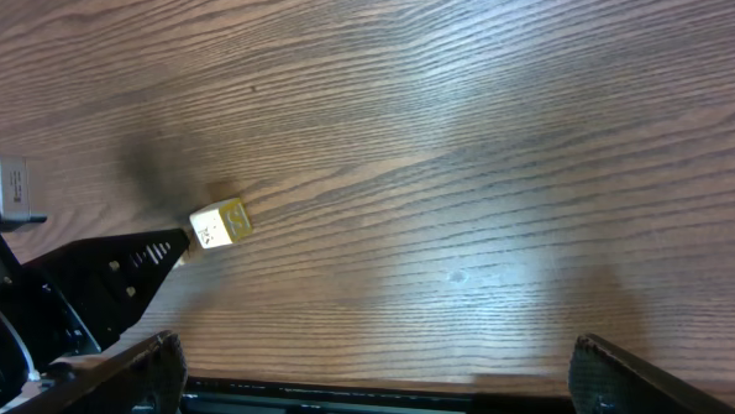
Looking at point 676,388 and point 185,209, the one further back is point 185,209.
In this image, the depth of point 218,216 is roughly 0.311 meters.
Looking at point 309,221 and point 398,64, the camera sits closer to point 398,64.
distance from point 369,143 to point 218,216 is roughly 0.131 meters
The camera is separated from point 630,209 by 0.239 meters.
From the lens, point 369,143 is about 0.280 meters away.
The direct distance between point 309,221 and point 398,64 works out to 0.138 meters.
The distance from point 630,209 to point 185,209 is 0.342 meters.
